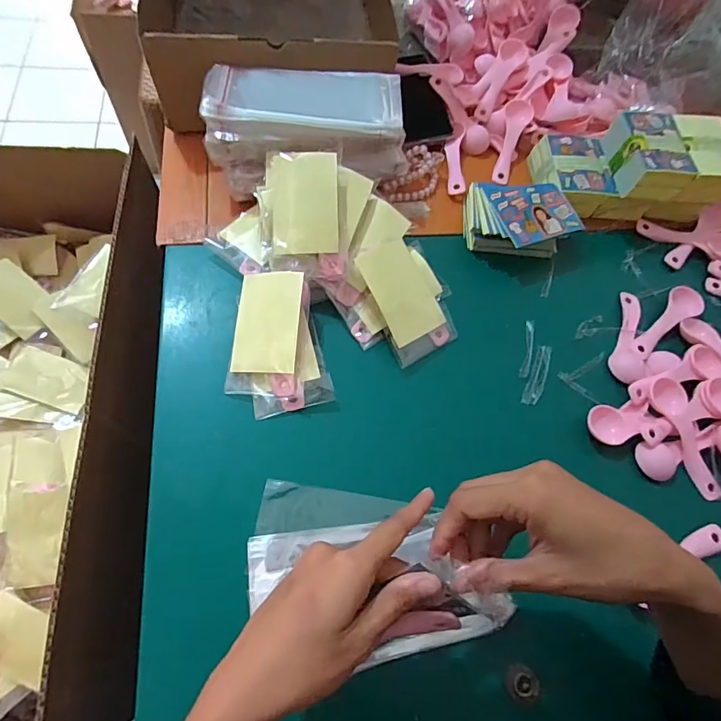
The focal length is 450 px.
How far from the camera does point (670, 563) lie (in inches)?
8.54

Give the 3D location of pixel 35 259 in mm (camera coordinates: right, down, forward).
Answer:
(-433, -134, 593)

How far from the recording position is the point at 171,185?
1.603 ft

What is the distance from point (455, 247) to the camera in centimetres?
49.1

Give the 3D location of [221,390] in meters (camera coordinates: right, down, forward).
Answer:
(-0.122, 0.027, 0.390)

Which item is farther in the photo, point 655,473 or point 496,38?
point 496,38

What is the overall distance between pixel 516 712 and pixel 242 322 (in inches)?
14.20

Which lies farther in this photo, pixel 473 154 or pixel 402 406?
pixel 473 154

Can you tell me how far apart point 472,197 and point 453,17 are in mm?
280

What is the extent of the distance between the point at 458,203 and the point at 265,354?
0.961ft

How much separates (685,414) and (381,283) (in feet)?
0.99

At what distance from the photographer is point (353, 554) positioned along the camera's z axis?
0.24m

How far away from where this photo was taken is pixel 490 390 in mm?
421

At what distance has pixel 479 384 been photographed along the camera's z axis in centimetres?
42.3

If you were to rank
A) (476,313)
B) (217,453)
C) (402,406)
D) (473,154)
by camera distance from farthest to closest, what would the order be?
(473,154)
(476,313)
(402,406)
(217,453)

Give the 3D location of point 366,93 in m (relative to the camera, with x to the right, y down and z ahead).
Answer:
(0.006, -0.273, 0.456)

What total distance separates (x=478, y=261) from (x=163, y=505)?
0.39 m

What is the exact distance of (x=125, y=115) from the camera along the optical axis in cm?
120.6

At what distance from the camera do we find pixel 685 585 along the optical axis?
8.47 inches

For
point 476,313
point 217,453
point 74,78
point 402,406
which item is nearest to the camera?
point 217,453

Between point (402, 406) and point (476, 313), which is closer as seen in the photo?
point (402, 406)

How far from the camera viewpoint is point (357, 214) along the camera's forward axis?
424 millimetres

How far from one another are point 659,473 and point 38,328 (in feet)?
2.28
